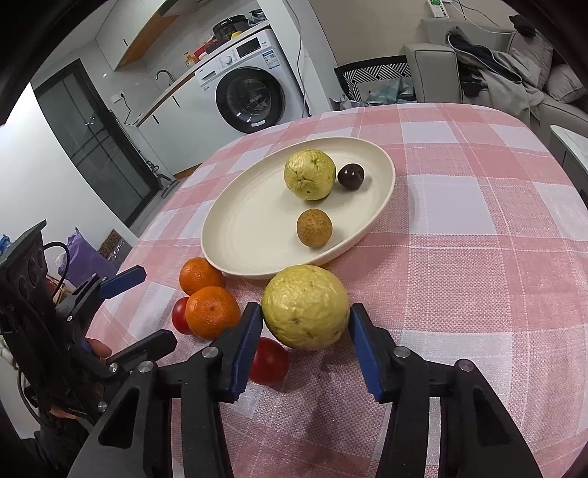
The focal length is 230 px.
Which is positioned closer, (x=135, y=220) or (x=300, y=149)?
(x=300, y=149)

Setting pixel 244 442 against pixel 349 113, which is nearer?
pixel 244 442

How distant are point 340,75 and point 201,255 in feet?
5.371

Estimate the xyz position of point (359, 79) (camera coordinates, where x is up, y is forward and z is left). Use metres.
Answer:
(1.255, 1.224, -0.391)

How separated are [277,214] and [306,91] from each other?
119.5cm

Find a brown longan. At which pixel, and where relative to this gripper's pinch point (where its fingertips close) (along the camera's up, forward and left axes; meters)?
(314, 227), offset (0.055, 0.030, -0.006)

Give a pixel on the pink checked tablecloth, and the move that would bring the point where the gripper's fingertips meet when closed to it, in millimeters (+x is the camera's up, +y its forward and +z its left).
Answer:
[477, 257], offset (34, -10, -116)

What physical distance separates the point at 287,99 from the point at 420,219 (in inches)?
49.78

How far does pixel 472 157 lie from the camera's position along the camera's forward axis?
0.579 ft

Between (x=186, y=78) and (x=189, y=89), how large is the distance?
0.098 metres

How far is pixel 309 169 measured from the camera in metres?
0.179

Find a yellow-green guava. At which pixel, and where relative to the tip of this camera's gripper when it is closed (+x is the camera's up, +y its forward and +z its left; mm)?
(305, 306), offset (13, -30, 1)

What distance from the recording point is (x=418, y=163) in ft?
0.652

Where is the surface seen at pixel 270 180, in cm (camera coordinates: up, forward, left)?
(9.2, 26.9, 4.3)

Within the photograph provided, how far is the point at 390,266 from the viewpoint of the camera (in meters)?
0.145

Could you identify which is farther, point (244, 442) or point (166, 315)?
point (166, 315)

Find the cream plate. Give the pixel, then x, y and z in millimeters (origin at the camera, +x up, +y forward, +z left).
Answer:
(257, 235), at (19, 214, 46)

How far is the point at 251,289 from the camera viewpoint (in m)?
0.178

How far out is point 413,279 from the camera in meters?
0.132

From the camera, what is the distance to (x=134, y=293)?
255 millimetres

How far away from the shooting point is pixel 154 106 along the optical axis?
52.27 inches

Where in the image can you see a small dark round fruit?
(351,176)
